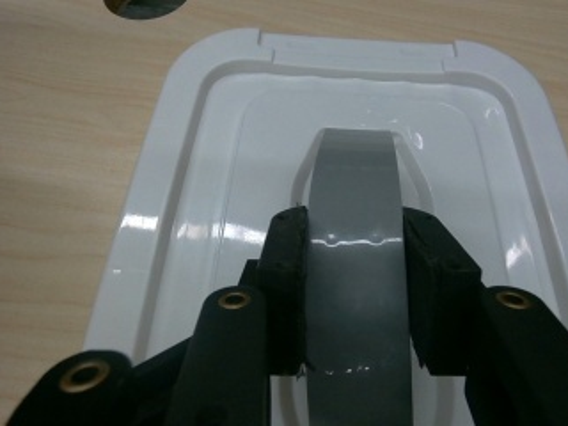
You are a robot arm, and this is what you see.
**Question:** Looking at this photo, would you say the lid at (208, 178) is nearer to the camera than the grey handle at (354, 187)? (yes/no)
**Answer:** no

